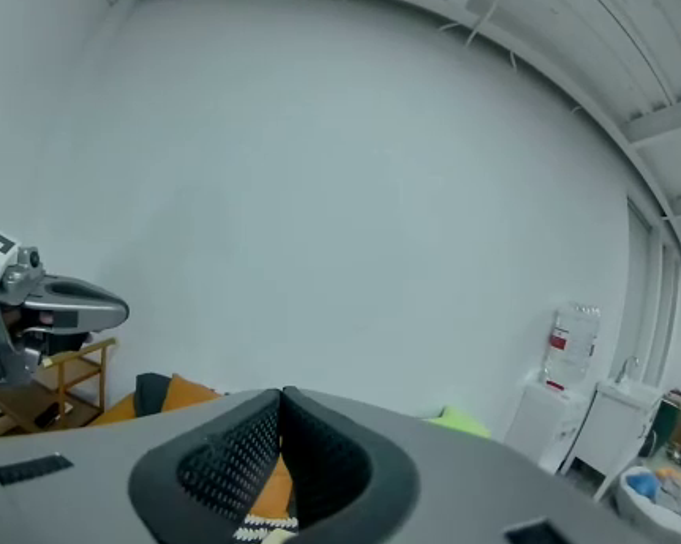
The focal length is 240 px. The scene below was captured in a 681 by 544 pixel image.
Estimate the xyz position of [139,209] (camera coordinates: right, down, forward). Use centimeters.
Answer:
(-84.7, -28.0, 77.3)

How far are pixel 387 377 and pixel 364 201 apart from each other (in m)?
0.765

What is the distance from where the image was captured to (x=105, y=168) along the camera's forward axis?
71.8cm

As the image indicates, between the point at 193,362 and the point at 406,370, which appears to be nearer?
the point at 193,362

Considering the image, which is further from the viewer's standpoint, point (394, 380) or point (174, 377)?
point (394, 380)

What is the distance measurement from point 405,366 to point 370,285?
1.323 ft

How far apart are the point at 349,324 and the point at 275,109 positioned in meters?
0.994

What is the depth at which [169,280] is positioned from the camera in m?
0.809

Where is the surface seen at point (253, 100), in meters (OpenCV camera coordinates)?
(-0.353, -0.786, 0.891)

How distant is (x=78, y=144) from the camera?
663mm

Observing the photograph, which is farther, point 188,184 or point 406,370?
point 406,370

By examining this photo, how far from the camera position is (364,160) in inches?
39.63

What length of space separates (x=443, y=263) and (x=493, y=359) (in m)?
0.611

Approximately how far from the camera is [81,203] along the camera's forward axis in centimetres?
68.5

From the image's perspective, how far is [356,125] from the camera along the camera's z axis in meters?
1.001

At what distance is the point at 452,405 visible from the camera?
1.130m

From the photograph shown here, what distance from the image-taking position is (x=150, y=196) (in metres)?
0.786

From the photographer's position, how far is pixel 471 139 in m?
1.152

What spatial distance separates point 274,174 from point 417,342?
3.129 ft

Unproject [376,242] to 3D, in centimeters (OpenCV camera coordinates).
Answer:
(15.3, -12.1, 101.6)

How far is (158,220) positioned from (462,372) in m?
1.579
